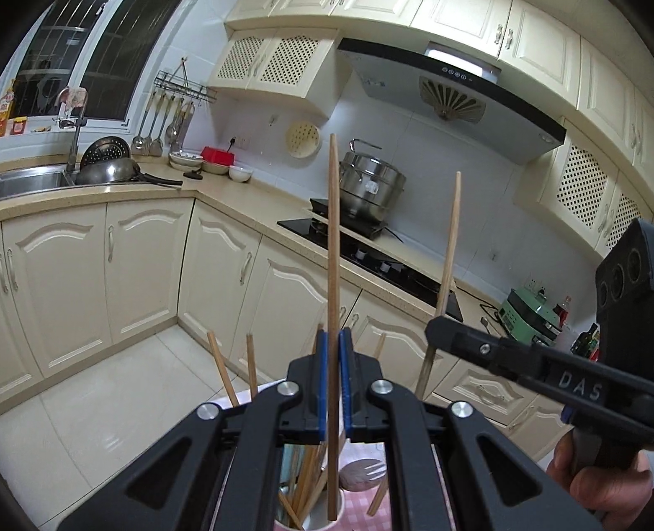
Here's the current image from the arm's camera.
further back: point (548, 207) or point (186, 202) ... point (186, 202)
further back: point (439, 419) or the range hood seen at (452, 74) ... range hood seen at (452, 74)
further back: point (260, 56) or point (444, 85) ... point (260, 56)
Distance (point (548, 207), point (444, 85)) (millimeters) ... 617
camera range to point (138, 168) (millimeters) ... 787
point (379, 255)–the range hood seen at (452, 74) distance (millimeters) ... 716
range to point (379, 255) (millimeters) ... 906
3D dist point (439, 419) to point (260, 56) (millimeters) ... 1586
